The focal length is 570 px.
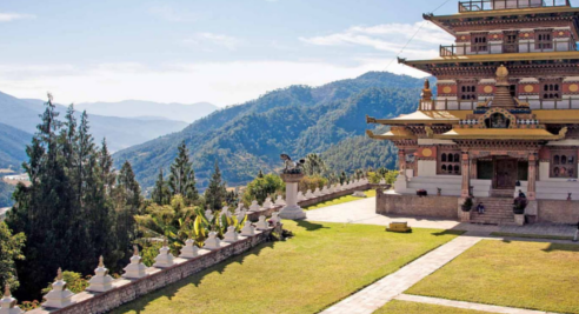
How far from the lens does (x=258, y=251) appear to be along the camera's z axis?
21.9 meters

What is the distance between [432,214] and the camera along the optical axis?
30.5 meters

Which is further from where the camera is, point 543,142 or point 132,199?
point 132,199

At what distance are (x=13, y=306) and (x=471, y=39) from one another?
3108cm

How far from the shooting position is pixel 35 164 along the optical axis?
145 ft

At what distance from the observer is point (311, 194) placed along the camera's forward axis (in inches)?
1461

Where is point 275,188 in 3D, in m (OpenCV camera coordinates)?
(-0.98, 2.42, 44.59)

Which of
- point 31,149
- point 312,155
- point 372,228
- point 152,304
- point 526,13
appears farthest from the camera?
point 312,155

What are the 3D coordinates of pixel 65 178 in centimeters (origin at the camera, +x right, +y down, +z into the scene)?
(-1648, 151, 4427)

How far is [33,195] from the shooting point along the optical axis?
42.8 m

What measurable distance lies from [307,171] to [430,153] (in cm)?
3189

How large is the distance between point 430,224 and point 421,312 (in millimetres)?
14150

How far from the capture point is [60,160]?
1742 inches

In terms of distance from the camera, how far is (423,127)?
1349 inches

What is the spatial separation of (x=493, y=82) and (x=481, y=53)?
7.40 ft

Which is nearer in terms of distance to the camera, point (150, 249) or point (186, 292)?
point (186, 292)

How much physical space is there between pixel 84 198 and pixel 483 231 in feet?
104

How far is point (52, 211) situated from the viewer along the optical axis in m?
42.5

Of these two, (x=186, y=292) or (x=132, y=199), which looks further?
(x=132, y=199)

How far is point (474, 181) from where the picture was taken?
3207 cm

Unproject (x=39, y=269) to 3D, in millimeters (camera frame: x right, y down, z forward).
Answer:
(-16200, 7309, 39520)

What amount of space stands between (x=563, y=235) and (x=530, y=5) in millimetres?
17049

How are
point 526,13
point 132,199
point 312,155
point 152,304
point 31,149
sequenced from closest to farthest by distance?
point 152,304, point 526,13, point 31,149, point 132,199, point 312,155
